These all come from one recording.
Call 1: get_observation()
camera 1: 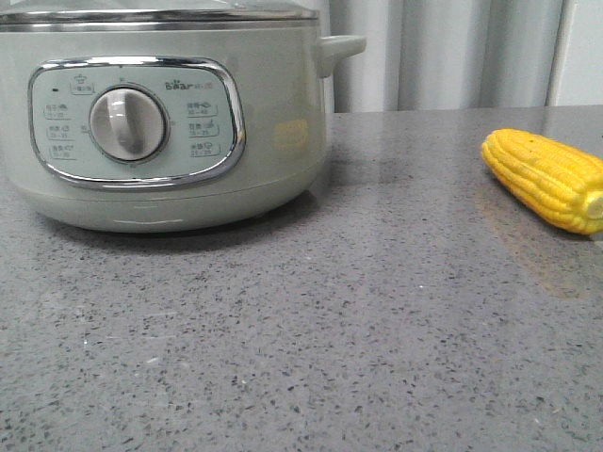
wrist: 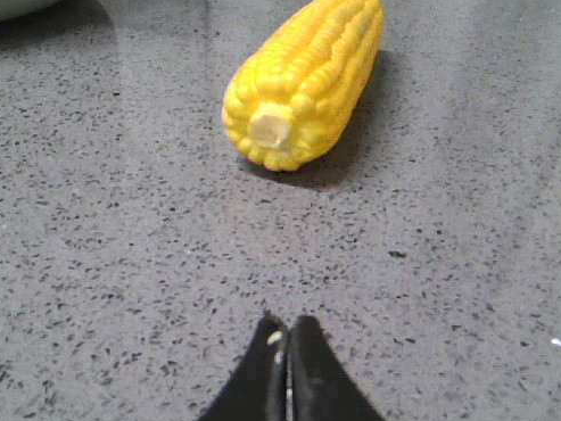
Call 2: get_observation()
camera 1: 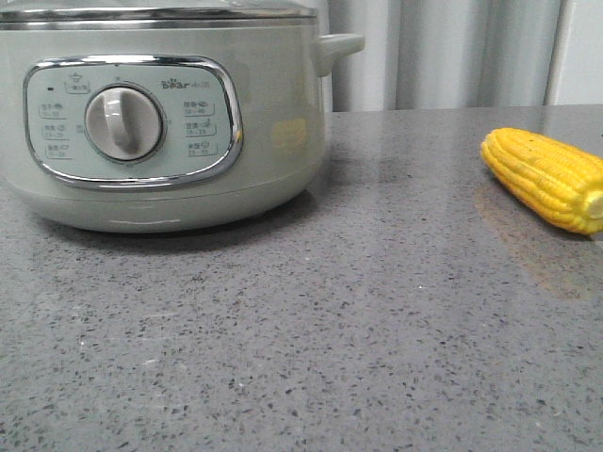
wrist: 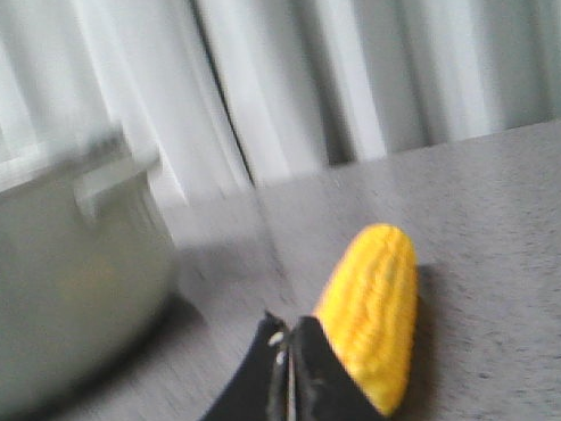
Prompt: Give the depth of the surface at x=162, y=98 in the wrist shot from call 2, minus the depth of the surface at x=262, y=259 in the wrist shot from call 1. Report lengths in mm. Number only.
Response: 537

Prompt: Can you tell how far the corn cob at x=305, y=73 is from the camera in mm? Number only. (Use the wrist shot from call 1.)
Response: 205

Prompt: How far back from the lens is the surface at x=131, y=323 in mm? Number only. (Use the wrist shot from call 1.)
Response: 167

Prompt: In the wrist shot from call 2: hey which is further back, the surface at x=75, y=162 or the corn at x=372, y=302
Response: surface at x=75, y=162

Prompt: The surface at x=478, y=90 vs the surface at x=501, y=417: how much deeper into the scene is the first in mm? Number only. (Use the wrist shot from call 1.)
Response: 160

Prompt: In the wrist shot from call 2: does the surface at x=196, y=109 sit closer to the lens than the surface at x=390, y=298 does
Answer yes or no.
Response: no

